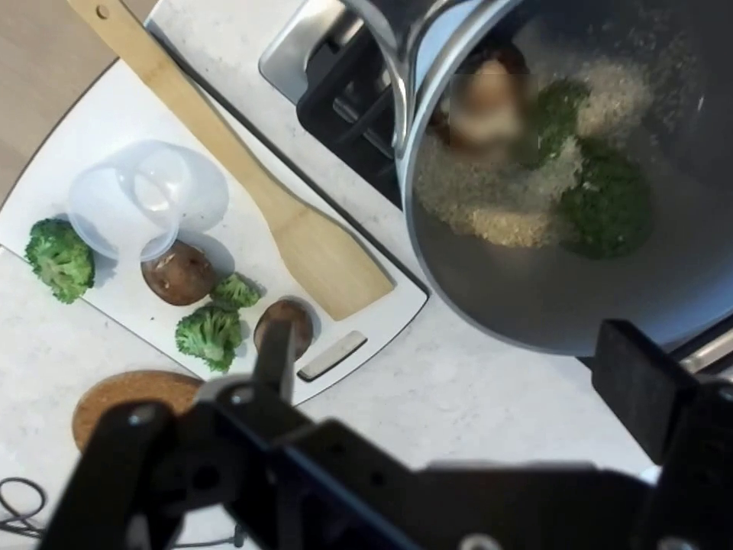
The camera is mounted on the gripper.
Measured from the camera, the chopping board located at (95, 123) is 37.9 cm away.
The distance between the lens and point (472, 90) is 29.1 cm.
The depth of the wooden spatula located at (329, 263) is 44.3 cm.
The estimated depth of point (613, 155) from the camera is 34.2 cm.
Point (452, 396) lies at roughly 55.3 cm from the camera.
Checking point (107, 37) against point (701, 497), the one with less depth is point (701, 497).
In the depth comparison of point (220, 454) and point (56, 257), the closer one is point (220, 454).
